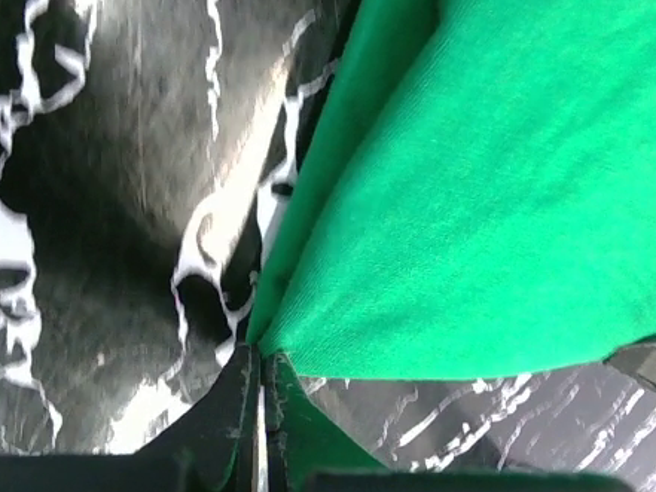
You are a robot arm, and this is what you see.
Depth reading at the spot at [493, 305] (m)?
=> About 0.180 m.
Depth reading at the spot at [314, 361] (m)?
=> About 0.152 m.
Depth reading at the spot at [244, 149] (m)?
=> About 0.122 m.
